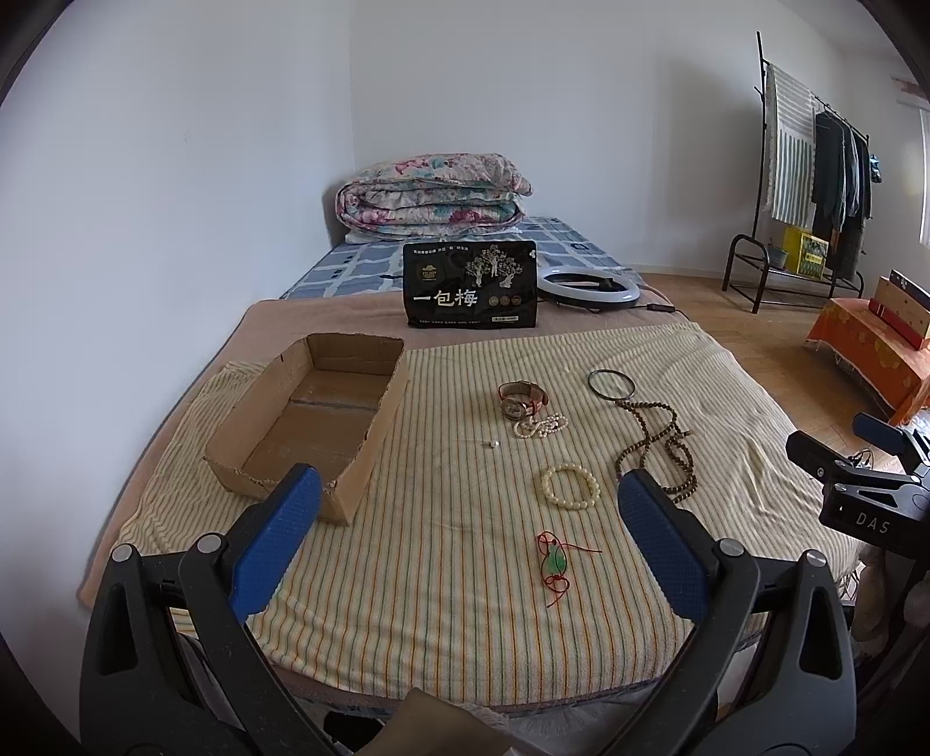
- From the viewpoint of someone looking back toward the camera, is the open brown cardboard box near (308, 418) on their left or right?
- Right
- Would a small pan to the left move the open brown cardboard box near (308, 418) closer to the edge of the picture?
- No
